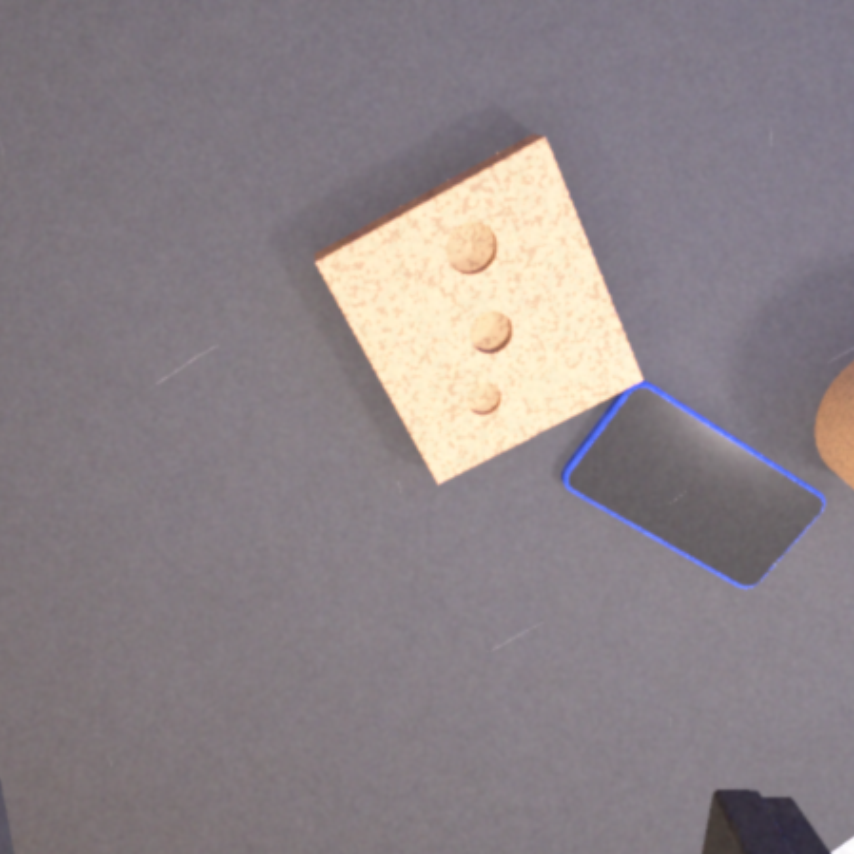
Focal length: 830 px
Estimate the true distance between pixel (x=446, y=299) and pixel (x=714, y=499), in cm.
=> 20.7
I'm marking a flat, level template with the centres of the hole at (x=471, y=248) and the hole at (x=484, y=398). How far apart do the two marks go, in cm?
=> 7.7
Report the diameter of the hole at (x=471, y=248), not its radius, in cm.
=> 2.5
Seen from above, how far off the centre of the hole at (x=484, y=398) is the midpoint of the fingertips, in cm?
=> 10.0
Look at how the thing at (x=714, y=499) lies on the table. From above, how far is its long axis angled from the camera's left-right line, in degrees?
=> 33
